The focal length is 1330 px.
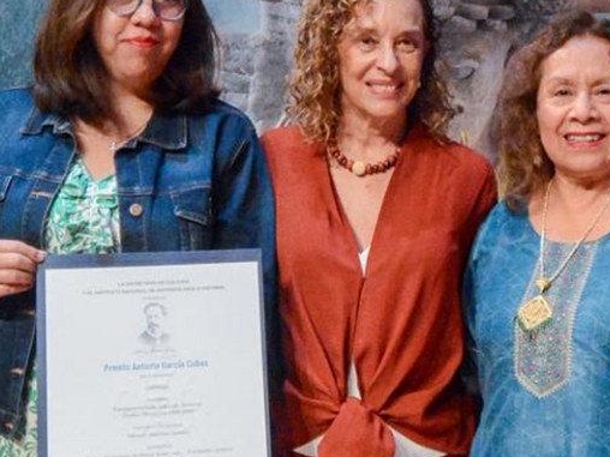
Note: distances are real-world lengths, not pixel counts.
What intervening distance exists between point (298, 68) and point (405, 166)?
274 millimetres

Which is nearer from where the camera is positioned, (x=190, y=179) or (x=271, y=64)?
(x=190, y=179)

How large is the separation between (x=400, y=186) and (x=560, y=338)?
1.34ft

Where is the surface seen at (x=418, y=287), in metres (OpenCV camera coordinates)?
(0.20, 0.10, 2.33)

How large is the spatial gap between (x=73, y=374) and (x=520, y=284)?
29.9 inches

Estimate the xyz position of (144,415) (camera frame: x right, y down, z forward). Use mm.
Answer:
(-240, 284, 2071)

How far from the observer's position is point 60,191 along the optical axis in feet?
7.27

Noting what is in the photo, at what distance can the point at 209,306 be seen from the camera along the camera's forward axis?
2.09 m

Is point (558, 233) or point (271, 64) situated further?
point (271, 64)

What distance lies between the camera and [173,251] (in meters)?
2.18

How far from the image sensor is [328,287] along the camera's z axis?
2.33 metres

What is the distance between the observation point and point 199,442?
6.81ft

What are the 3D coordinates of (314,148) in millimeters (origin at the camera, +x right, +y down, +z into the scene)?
(17, -147, 2440)

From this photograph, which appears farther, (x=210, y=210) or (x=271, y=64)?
(x=271, y=64)

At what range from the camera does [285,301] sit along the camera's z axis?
2365 mm

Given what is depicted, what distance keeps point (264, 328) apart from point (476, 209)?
1.75 ft

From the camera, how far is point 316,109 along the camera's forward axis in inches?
95.8

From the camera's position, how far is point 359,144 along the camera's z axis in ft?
8.03

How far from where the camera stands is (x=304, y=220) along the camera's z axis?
2.37m

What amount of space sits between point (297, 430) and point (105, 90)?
67 centimetres

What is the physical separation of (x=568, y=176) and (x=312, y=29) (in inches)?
21.2
